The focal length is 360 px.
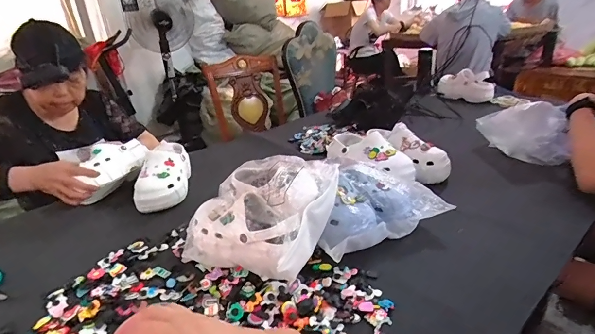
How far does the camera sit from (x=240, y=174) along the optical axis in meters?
0.695

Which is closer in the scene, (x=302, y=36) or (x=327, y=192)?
(x=327, y=192)

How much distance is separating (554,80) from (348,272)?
2.350m

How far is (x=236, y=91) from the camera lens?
1993mm

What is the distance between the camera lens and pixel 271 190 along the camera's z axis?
623 mm

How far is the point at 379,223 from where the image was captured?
0.659m

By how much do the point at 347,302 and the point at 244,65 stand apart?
1595mm

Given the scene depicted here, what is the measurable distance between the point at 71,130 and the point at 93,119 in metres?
0.070

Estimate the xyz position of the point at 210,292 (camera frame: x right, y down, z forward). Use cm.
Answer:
(-14.4, 20.8, 59.9)

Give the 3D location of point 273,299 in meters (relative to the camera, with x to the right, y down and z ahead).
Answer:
(-0.037, 0.210, 0.575)

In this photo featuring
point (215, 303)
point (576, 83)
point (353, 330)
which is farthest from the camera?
point (576, 83)

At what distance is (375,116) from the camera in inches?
52.78

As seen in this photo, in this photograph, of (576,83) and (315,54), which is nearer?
(315,54)

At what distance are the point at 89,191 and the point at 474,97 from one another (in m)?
1.422

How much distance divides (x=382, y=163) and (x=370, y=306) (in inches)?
14.66

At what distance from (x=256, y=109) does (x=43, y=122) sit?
107.9cm

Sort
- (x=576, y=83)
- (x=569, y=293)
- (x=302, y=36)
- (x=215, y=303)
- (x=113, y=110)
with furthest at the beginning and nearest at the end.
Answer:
(x=576, y=83), (x=302, y=36), (x=113, y=110), (x=569, y=293), (x=215, y=303)

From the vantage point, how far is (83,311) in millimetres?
579

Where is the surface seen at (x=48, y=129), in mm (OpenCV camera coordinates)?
(-734, -111, 1066)

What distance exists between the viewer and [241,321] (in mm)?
544

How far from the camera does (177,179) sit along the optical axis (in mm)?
889

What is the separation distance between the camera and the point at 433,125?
4.264 feet

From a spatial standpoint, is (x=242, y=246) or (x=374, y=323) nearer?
(x=374, y=323)
